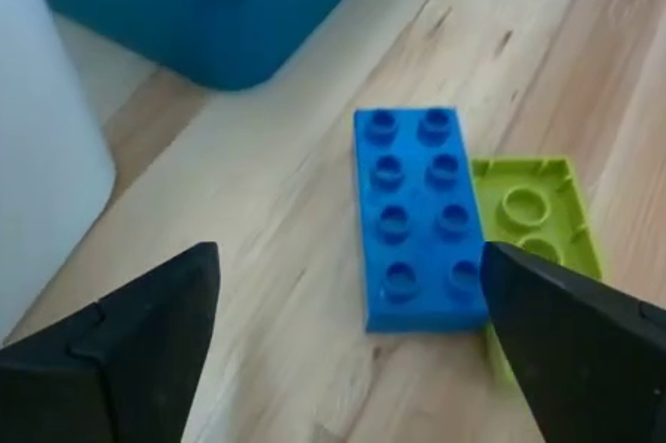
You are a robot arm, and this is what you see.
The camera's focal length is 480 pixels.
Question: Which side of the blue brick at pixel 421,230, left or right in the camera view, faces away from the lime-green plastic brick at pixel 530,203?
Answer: left

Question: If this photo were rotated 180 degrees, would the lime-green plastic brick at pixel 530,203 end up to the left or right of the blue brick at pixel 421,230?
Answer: left

